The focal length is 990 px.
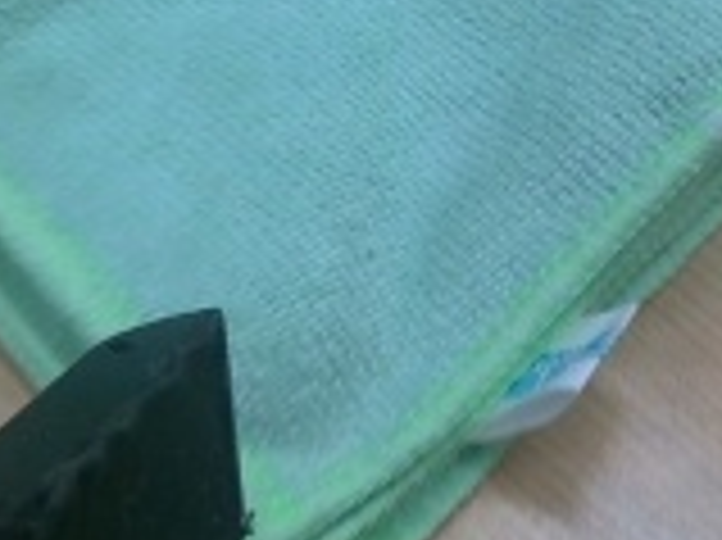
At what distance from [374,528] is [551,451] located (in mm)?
27

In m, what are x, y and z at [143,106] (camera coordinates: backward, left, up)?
(-0.171, 0.034, 0.027)

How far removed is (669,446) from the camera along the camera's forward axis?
13.6 centimetres

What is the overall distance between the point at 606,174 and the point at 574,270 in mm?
15

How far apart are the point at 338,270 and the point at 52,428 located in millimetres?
77

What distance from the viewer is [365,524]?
129mm

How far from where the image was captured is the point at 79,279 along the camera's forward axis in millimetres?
149

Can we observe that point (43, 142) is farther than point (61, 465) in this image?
Yes

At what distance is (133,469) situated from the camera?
0.07 m

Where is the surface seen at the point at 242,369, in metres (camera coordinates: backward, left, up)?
(-0.144, 0.016, -0.014)

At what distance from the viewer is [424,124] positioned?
15.6cm

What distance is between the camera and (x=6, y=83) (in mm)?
177

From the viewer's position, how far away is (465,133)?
152 millimetres

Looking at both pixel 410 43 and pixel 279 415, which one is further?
pixel 410 43

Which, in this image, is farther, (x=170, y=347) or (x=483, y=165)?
(x=483, y=165)

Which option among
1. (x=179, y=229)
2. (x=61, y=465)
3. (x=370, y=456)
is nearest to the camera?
(x=61, y=465)

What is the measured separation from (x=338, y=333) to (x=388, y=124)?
36 mm

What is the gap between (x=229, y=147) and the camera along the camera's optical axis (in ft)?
0.54

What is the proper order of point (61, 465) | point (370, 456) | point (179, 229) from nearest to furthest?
1. point (61, 465)
2. point (370, 456)
3. point (179, 229)

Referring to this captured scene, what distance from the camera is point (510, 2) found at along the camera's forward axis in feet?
0.52

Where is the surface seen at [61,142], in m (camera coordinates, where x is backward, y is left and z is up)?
(-0.170, 0.047, 0.020)

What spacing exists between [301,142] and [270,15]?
0.091 ft
